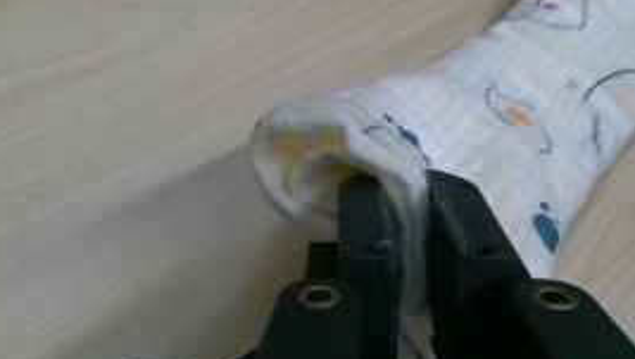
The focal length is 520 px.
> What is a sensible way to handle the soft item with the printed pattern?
Grip a fold and lift gently
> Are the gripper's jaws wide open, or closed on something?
The jaws are closed on something.
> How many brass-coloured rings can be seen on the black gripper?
Two rings
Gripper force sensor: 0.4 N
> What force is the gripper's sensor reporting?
The gripper's sensor is reporting a force of 0.4 N.
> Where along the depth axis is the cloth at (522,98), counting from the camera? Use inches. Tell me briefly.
The cloth at (522,98) is at a depth of 7 inches.
